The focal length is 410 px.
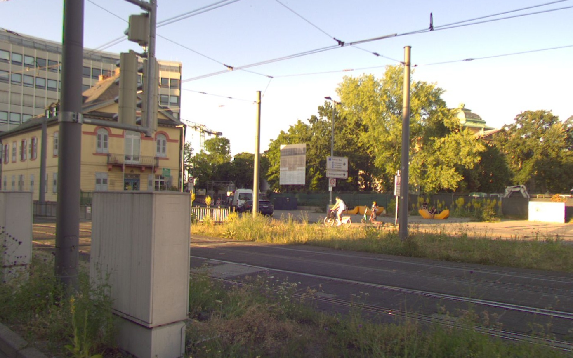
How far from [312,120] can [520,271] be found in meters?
63.0

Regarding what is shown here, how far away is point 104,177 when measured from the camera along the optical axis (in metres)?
39.6

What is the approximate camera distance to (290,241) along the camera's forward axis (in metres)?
13.6

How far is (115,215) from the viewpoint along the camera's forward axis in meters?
3.66

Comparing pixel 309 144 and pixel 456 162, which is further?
pixel 309 144

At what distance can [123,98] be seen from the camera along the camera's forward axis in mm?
6070

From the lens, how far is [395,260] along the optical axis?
10124 millimetres

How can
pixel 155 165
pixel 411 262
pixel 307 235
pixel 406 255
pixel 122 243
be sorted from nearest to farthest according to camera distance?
pixel 411 262 < pixel 406 255 < pixel 122 243 < pixel 307 235 < pixel 155 165

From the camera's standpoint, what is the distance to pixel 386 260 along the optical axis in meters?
10.0

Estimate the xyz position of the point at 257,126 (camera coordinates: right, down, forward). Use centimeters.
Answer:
(-138, -244, 1968)

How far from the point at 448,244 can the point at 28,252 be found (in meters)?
11.1

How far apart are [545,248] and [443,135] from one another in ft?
199

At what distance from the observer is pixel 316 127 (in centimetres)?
6790

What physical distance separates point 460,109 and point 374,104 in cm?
1287

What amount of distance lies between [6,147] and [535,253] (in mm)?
62338

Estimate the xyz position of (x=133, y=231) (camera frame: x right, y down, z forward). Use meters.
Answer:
(-6.44, 2.16, 17.26)

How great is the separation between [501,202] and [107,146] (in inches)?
1549

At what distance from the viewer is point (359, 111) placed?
61331 mm

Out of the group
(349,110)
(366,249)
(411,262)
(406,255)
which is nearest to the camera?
(411,262)

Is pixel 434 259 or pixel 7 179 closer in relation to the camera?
pixel 434 259

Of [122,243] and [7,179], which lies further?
[7,179]

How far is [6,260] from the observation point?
19.2ft

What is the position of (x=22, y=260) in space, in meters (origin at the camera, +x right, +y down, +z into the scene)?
(-3.94, 1.19, 6.08)
